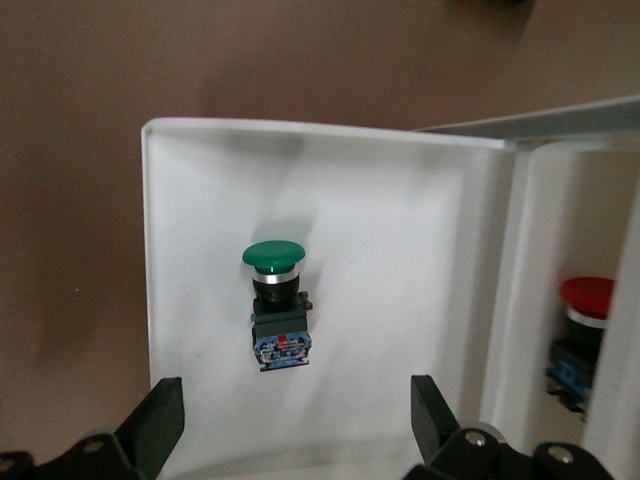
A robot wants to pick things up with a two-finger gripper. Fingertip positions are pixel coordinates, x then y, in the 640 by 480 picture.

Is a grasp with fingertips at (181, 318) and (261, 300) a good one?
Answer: No

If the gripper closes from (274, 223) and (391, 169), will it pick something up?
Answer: No

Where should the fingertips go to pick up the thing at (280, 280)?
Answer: [[234, 302], [319, 291]]

